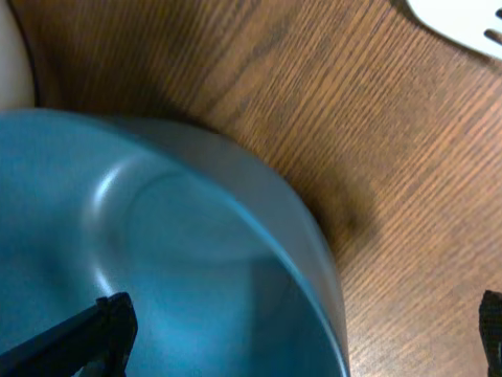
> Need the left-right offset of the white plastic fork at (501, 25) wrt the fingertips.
6.4 cm right.
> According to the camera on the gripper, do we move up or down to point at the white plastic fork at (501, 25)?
Up.
